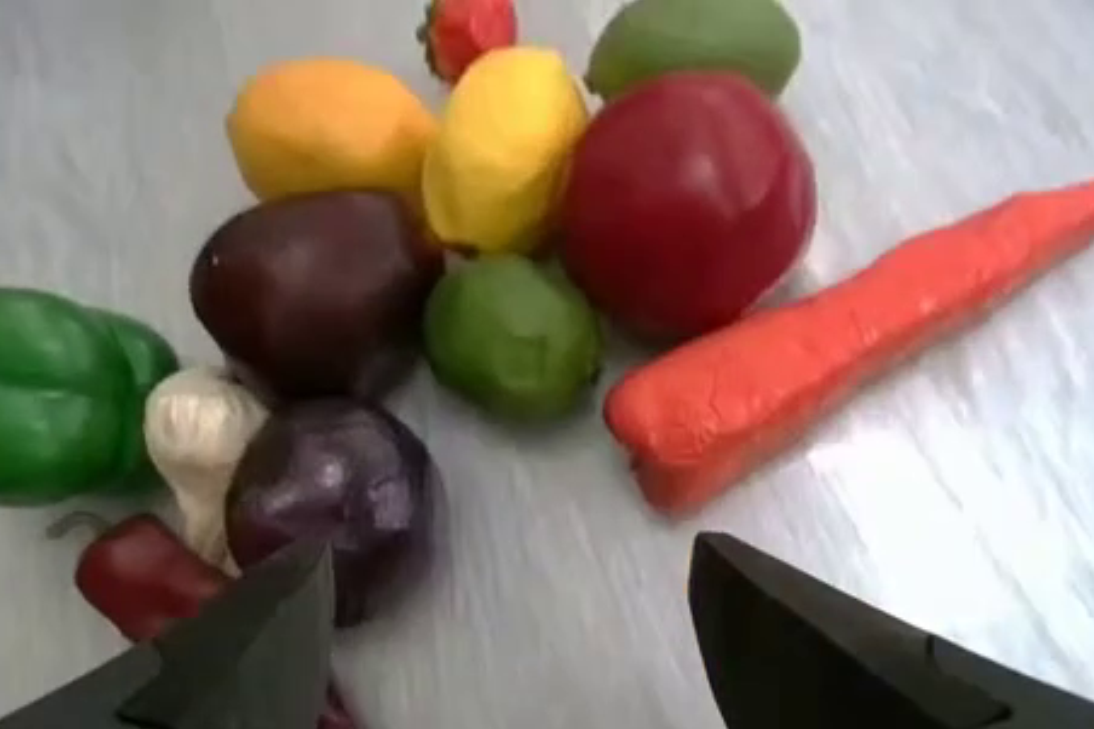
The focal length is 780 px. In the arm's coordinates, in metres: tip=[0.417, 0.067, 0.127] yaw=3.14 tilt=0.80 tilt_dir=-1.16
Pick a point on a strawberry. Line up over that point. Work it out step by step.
Strawberry: at (448, 42)
Going straight down, the gripper lands at: (650, 650)
Error right in the picture ≈ -0.044 m
Error up in the picture ≈ 0.204 m
Picture right, in the arm's axes = (cos(yaw), sin(yaw)) = (cos(3.14), sin(3.14)) = (-1.000, 0.002)
Picture up, in the arm's axes = (-sin(yaw), cos(yaw)) = (-0.002, -1.000)
Move = error right × picture right + error up × picture up = -0.044 × (-1.000, 0.002) + 0.204 × (-0.002, -1.000) = (0.044, -0.204) m
Target = tip + move = (0.417, 0.067) + (0.044, -0.204) = (0.461, -0.137) m
Length of the move = √(0.044² + (-0.204)²) = 0.209 m
Lined up before the move (within 0.02 m)? 0.209 ≥ 0.02, so no
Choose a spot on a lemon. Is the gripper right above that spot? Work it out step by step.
Lemon: at (514, 119)
Going straight down, the gripper lands at: (650, 650)
Error right in the picture ≈ -0.018 m
Error up in the picture ≈ 0.148 m
Picture right, in the arm's axes = (cos(yaw), sin(yaw)) = (cos(3.14), sin(3.14)) = (-1.000, 0.002)
Picture up, in the arm's axes = (-sin(yaw), cos(yaw)) = (-0.002, -1.000)
Move = error right × picture right + error up × picture up = -0.018 × (-1.000, 0.002) + 0.148 × (-0.002, -1.000) = (0.018, -0.148) m
Target = tip + move = (0.417, 0.067) + (0.018, -0.148) = (0.435, -0.081) m
Length of the move = √(0.018² + (-0.148)²) = 0.149 m
Lined up (within 0.02 m)? 0.149 ≥ 0.02, so no
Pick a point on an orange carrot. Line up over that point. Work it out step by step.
Orange carrot: at (717, 405)
Going straight down, the gripper lands at: (650, 650)
Error right in the picture ≈ 0.027 m
Error up in the picture ≈ 0.054 m
Picture right, in the arm's axes = (cos(yaw), sin(yaw)) = (cos(3.14), sin(3.14)) = (-1.000, 0.002)
Picture up, in the arm's axes = (-sin(yaw), cos(yaw)) = (-0.002, -1.000)
Move = error right × picture right + error up × picture up = 0.027 × (-1.000, 0.002) + 0.054 × (-0.002, -1.000) = (-0.027, -0.054) m
Target = tip + move = (0.417, 0.067) + (-0.027, -0.054) = (0.390, 0.013) m
Length of the move = √((-0.027)² + (-0.054)²) = 0.060 m
Lined up before the move (within 0.02 m)? 0.060 ≥ 0.02, so no
